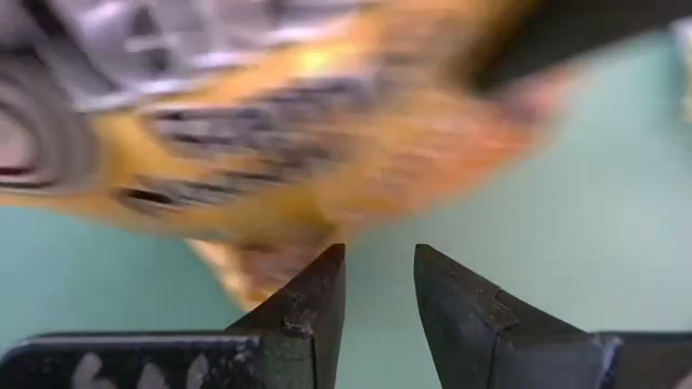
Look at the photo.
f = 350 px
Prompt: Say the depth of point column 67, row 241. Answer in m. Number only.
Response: 0.091

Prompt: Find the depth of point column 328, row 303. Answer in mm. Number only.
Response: 71

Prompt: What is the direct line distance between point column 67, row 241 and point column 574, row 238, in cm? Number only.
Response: 19.1

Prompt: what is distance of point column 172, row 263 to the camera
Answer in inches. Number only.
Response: 4.0

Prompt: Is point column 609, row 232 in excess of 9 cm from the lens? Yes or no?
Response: yes

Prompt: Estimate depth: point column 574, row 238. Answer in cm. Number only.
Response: 16.0

